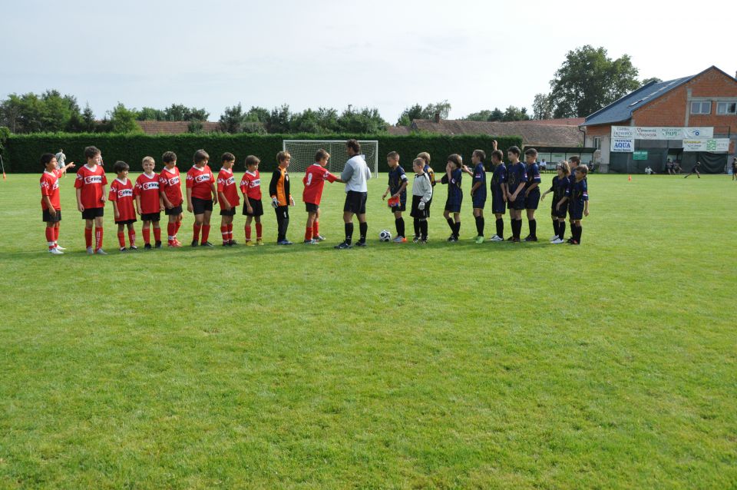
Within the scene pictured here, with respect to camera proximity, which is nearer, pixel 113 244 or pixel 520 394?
pixel 520 394

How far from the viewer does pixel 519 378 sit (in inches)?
175

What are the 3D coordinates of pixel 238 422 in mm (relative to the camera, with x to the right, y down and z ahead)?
(-882, 1204, 3736)

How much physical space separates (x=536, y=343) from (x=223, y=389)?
2.87 m

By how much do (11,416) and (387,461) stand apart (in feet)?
8.66

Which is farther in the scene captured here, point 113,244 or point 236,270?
point 113,244

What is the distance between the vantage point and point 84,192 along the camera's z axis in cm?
971

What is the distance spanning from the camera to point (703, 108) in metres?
55.3

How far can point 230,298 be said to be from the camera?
683 cm

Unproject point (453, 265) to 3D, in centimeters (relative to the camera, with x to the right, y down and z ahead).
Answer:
(136, 33, 883)

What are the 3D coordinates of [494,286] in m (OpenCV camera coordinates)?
(1.69, 0.56, 7.41)

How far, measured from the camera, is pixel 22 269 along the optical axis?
8.48 m

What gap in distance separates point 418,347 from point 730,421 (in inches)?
96.2

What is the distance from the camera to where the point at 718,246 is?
1055 centimetres

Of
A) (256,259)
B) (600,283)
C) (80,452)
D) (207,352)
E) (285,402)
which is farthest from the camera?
(256,259)

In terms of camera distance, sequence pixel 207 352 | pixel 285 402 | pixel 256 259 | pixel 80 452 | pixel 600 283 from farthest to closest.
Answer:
pixel 256 259 → pixel 600 283 → pixel 207 352 → pixel 285 402 → pixel 80 452

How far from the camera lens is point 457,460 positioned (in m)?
3.31

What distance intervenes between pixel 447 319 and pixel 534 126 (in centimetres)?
7353

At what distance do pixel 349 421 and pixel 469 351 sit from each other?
65.3 inches

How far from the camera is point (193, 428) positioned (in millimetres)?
3670

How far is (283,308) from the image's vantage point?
638 centimetres

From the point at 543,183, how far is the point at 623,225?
1814 centimetres

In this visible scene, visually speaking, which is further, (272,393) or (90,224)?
(90,224)
